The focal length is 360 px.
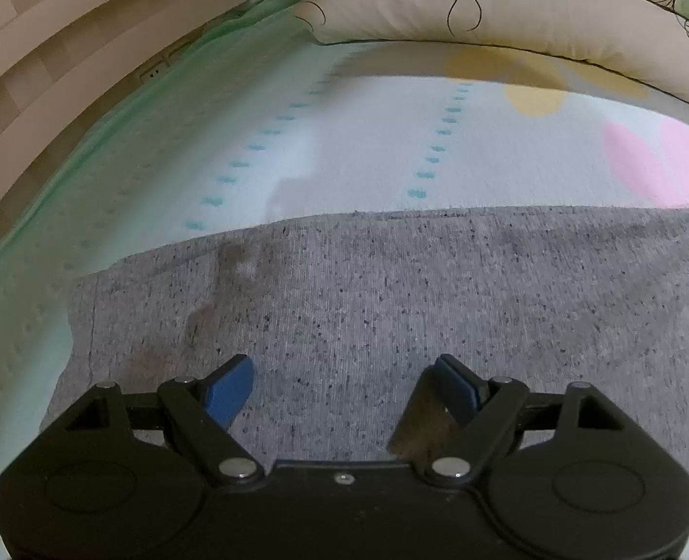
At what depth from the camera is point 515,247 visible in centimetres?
16.9

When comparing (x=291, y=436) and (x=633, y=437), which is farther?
(x=291, y=436)

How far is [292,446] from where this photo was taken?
133 mm

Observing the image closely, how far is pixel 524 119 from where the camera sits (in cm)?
24.6

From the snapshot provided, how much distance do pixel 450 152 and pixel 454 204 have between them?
0.06 metres

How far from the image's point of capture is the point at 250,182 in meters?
0.26

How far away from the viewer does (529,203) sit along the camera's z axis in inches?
7.84

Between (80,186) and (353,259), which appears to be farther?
(80,186)

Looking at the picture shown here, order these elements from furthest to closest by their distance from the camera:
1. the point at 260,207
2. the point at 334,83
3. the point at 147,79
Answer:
the point at 147,79 > the point at 334,83 > the point at 260,207

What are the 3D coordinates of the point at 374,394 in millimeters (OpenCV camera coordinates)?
(12, 47, 142)

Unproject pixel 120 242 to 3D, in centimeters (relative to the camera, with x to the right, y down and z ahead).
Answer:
(-19.3, -3.2, 26.2)

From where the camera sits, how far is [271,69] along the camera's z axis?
0.40 m

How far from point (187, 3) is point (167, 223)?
52.1 cm

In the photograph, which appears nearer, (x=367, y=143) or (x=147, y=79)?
(x=367, y=143)

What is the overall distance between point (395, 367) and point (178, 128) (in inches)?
14.52

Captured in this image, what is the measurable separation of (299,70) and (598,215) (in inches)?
14.23

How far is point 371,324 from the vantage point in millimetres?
160

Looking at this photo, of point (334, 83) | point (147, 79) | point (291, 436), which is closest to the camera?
point (291, 436)

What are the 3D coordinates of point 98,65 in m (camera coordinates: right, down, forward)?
(-0.383, -0.330, 0.378)

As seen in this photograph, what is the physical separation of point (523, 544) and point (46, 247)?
453mm

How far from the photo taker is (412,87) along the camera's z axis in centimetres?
30.1

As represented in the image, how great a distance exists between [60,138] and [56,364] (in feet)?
1.32

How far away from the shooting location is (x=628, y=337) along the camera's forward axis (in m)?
0.13
